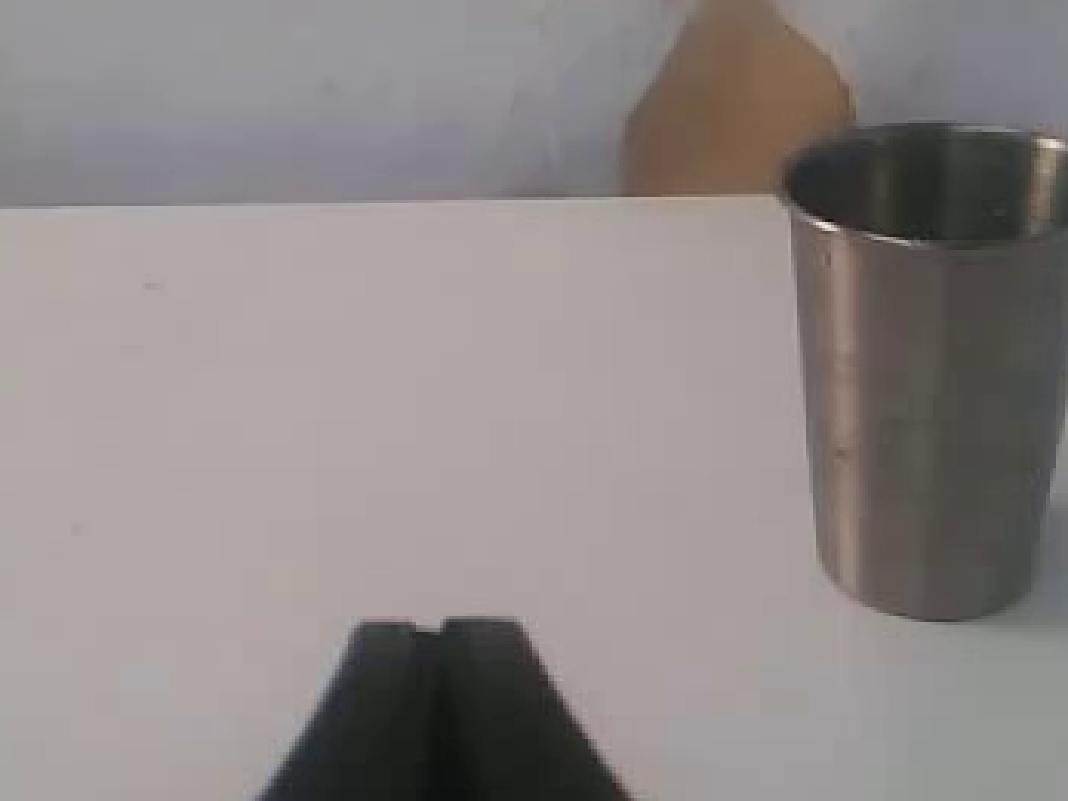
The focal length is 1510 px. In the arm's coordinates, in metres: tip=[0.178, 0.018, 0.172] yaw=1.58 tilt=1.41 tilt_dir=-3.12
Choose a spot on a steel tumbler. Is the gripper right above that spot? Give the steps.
Steel tumbler: pixel (946, 365)
Spot straight below the gripper: below the image
Gap right in the image ~ 0.126 m
Gap up in the image ~ 0.240 m
Image right, in the arm's axes = (cos(yaw), sin(yaw)) = (cos(1.58), sin(1.58)) = (-0.009, 1.000)
Image up, in the arm's axes = (-sin(yaw), cos(yaw)) = (-1.000, -0.009)
Move = gap right * image right + gap up * image up = 0.126 * (-0.009, 1.000) + 0.240 * (-1.000, -0.009) = (-0.241, 0.124) m
Goal = tip + move = (0.178, 0.018) + (-0.241, 0.124) = (-0.063, 0.142) m
Length of the move = sqrt((-0.241)**2 + 0.124**2) = 0.271 m
Lined up (within 0.02 m)? 0.271 >= 0.02, so no
